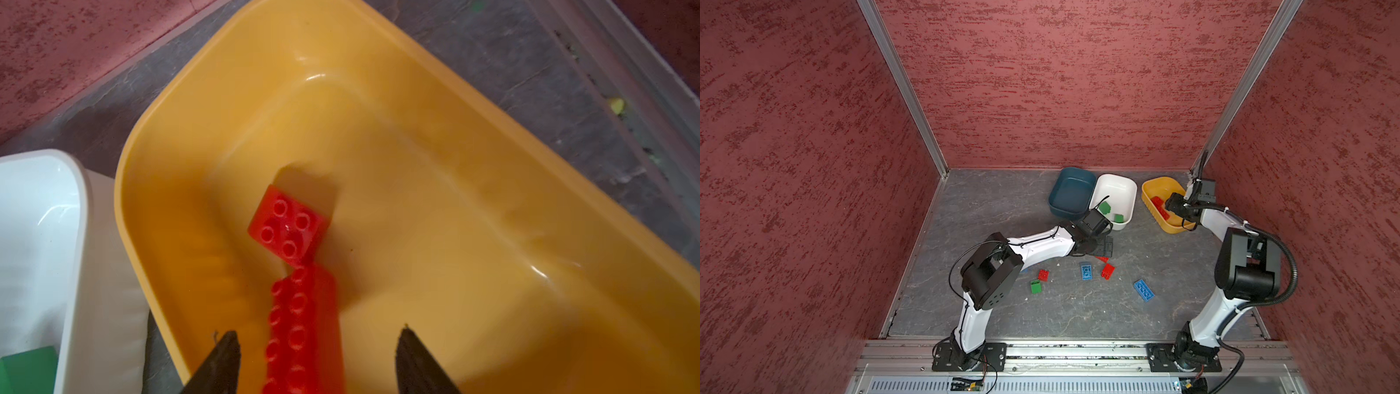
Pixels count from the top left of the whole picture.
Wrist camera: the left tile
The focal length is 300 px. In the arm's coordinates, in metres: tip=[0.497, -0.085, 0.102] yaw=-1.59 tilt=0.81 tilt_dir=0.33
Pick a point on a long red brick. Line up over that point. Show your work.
Long red brick: at (304, 345)
Spot straight below the gripper: (358, 316)
Offset right in the picture ≈ -0.013 m
Offset up in the picture ≈ -0.004 m
Picture right, in the arm's axes = (cos(yaw), sin(yaw)) = (cos(-1.59), sin(-1.59)) = (-0.019, -1.000)
Picture up, in the arm's axes = (-sin(yaw), cos(yaw)) = (1.000, -0.019)
Move = offset right * picture right + offset up * picture up = -0.013 * (-0.019, -1.000) + (-0.004) * (1.000, -0.019) = (-0.004, 0.013) m
Target = tip + move = (0.497, -0.085) + (-0.004, 0.013) = (0.493, -0.072) m
Distance to move = sqrt((-0.004)^2 + 0.013^2) = 0.014 m
Lined up to begin with (within 0.02 m)? 0.014 < 0.02, so yes
